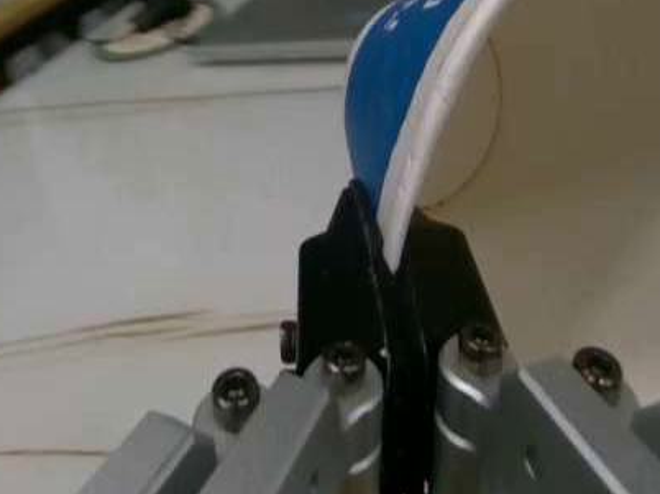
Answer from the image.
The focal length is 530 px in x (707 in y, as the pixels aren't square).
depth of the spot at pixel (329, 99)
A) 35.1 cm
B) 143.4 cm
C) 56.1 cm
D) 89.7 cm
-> C) 56.1 cm
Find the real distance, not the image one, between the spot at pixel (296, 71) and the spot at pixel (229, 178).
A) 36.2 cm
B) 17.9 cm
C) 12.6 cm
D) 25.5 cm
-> B) 17.9 cm
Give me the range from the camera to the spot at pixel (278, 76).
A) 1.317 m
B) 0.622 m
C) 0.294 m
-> B) 0.622 m
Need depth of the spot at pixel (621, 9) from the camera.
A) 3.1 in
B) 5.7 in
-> B) 5.7 in
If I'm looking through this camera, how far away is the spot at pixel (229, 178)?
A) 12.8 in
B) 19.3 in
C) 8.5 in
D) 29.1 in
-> B) 19.3 in
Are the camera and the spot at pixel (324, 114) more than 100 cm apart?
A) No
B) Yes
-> A) No
